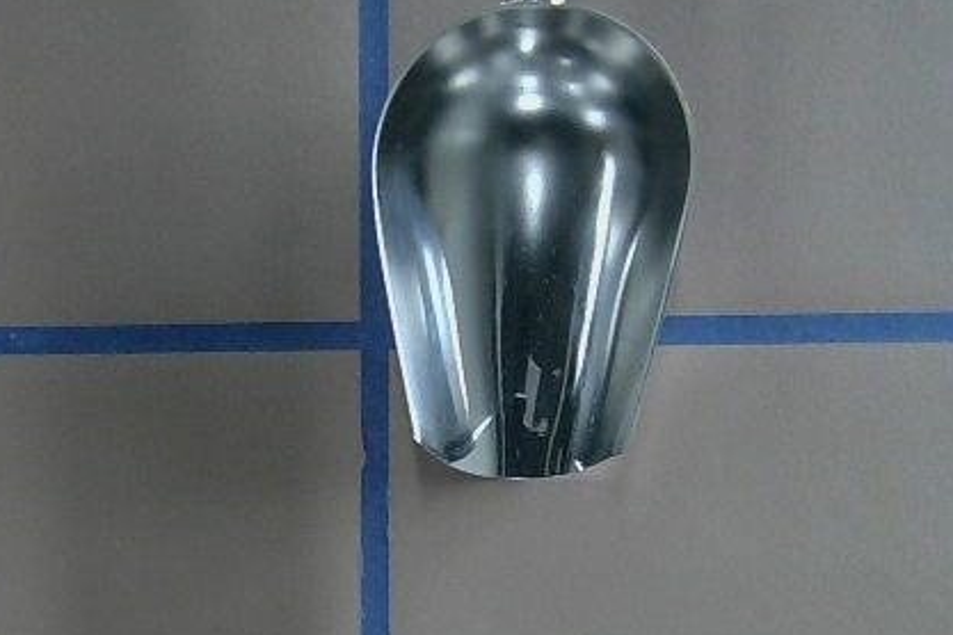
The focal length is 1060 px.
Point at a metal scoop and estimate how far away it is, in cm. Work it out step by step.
Pixel: (533, 158)
Endpoints: (375, 178), (689, 178)
Size in pixels = 689 − 375 = 314 px
Actual size ≈ 9.6 cm
Depth = focal length × actual size / size in pixels = 1060 × 9.6 / 314 = 32.4 cm
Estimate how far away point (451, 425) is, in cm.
34.4
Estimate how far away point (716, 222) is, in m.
0.357
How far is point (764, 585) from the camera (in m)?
0.355
